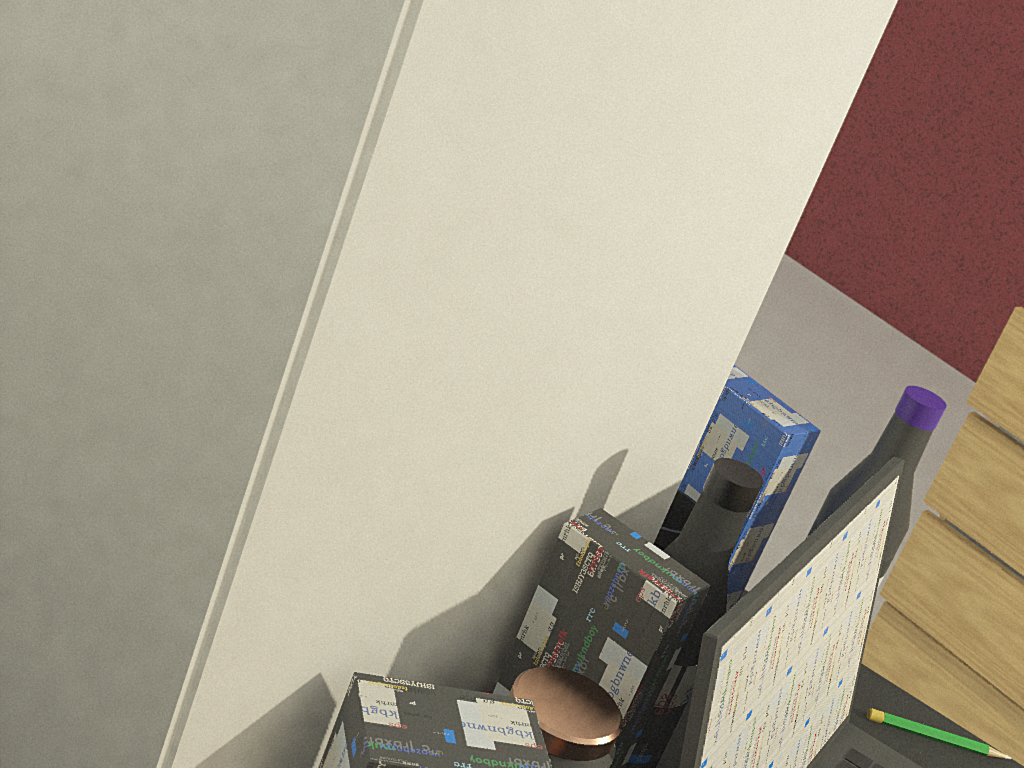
| depth at the spot at pixel (326,237) | 26.6 inches |
| farther from lens, the jar @ (572,716) or the pencil @ (933,733) | the pencil |
| distance between the pencil @ (933,733) and the jar @ (572,716) | 17.9 inches |
| shallower of the spot at pixel (74,401) and the spot at pixel (838,590) | the spot at pixel (74,401) |
| dist the spot at pixel (174,752) to the spot at pixel (522,655) | 11.1 inches |
| the spot at pixel (786,443) depth value | 48.4 inches |
| the spot at pixel (174,752) compared to the spot at pixel (522,655), nearer | the spot at pixel (174,752) |
| distance the spot at pixel (326,237) to the spot at pixel (838,590) | 21.5 inches |
